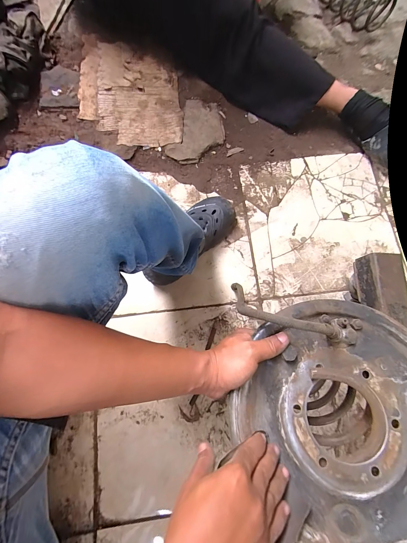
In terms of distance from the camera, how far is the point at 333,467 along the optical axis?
0.302 metres

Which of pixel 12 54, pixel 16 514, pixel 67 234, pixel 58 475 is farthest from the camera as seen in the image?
pixel 12 54

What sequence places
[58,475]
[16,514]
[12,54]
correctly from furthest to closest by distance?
[12,54], [58,475], [16,514]

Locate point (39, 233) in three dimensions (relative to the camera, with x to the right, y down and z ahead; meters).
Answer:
(-0.117, -0.029, 0.180)

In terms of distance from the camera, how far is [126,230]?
222mm

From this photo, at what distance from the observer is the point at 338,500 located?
30.1cm

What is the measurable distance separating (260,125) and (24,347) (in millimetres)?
799

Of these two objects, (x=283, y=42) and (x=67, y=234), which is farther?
(x=283, y=42)

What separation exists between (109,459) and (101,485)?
0.152ft

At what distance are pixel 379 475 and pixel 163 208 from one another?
38.5 cm

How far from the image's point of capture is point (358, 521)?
0.965 ft

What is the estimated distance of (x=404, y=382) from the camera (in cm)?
31.9

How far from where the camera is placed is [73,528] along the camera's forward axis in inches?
21.62

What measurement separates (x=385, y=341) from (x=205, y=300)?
38.1 centimetres

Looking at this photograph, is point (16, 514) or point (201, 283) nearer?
point (16, 514)

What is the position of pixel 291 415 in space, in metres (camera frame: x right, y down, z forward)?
(0.107, 0.170, 0.317)

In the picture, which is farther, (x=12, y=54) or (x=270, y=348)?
(x=12, y=54)

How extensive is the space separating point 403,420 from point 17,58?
1.094 meters

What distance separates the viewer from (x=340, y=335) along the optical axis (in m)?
0.326

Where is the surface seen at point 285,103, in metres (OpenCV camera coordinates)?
(0.240, -0.495, 0.685)

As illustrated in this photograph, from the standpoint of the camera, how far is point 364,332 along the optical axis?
335 mm

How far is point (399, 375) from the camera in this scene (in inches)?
12.61

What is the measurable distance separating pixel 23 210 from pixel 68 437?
575 mm
